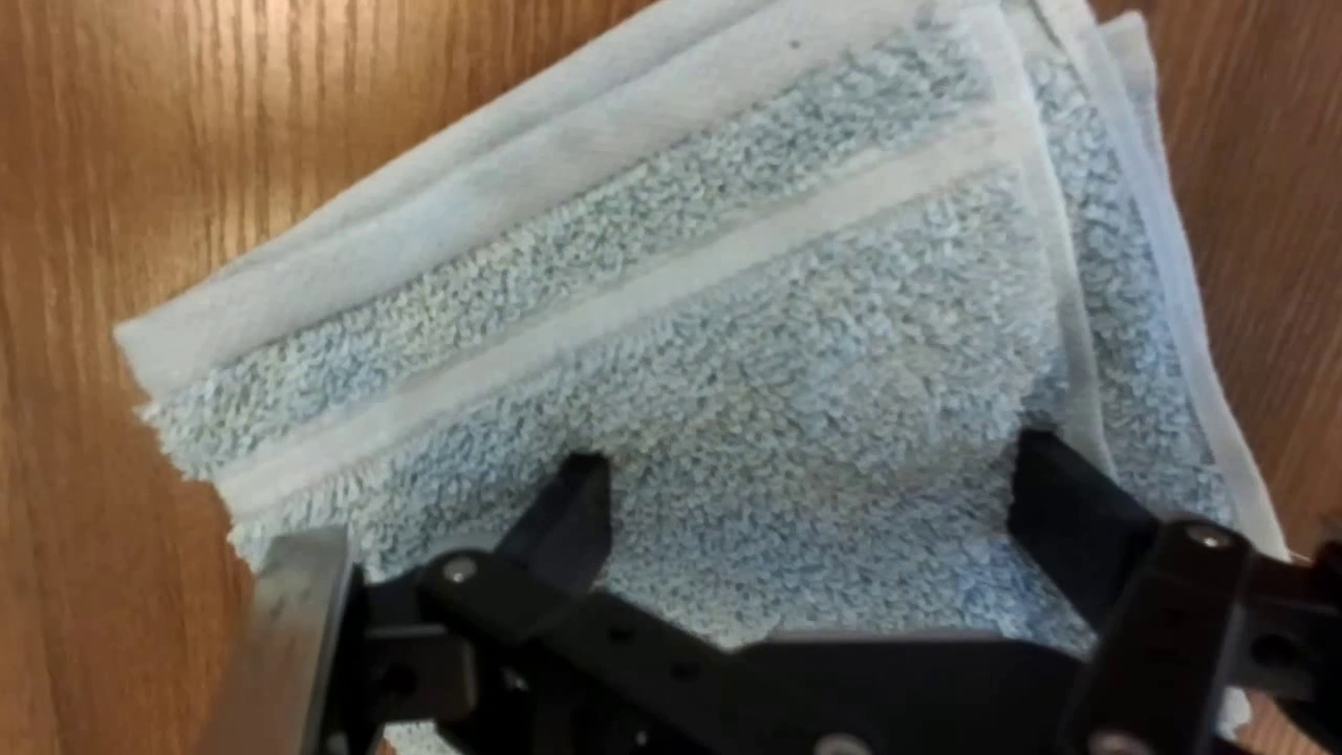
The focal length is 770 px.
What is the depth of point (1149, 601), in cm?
9.2
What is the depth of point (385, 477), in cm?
14.8
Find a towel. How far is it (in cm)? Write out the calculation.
Position in the image: (755, 346)
Edges: (120, 327), (1206, 327)
Span in pixels = 1206 - 120 = 1086 px
True span: about 19.9 cm
Distance = focal length * true span / span in pixels = 770 * 19.9 / 1086 = 14.1 cm
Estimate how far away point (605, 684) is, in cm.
7.9
